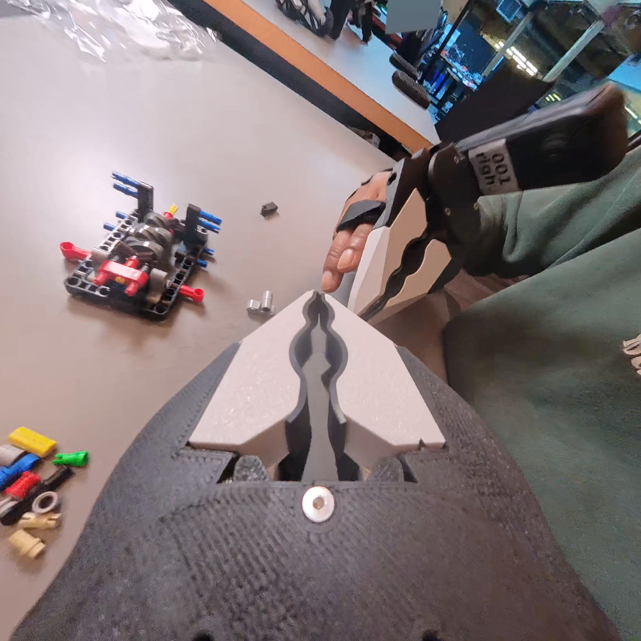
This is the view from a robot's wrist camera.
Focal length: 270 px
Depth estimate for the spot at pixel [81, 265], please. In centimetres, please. About 16.7 cm.
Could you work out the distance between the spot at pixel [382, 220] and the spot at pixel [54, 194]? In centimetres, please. It comes to 23.4 cm.
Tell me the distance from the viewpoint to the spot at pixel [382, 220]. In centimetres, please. Somewhere near 17.5 cm.
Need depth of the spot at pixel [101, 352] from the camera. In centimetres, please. Estimated at 15.7 cm.
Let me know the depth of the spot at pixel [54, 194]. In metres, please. Looks like 0.194 m.
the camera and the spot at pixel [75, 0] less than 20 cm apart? no
